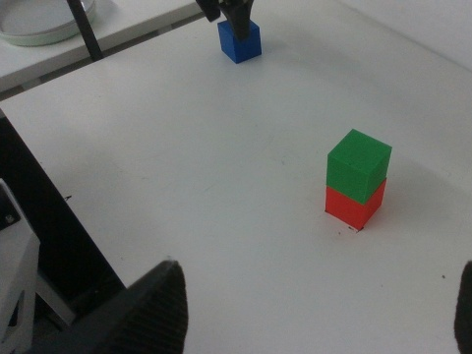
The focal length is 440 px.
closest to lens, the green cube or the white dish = the green cube
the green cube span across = 7 centimeters
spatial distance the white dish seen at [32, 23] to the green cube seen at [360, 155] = 69 centimeters
